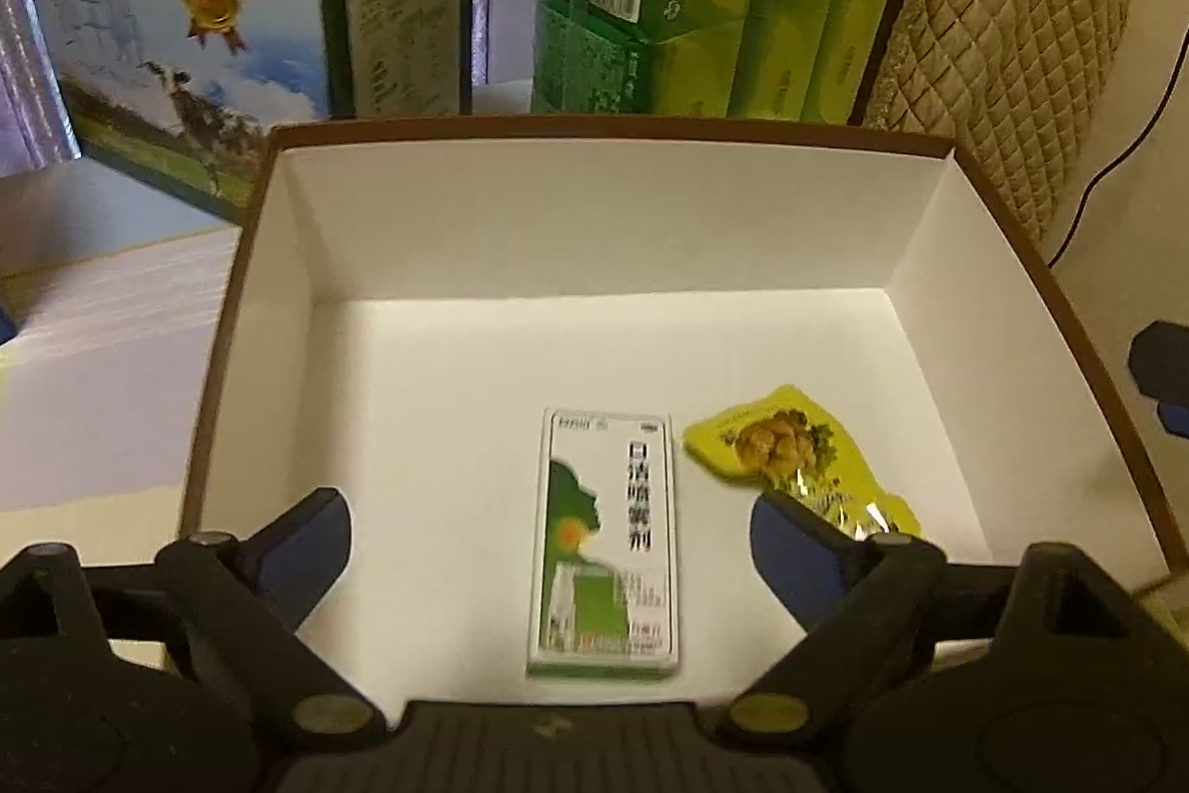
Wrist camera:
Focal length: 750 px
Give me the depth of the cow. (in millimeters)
365mm from the camera.
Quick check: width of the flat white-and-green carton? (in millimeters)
55mm, roughly.
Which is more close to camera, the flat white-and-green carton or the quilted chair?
It's the flat white-and-green carton.
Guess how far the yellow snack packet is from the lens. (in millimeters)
Roughly 331mm.
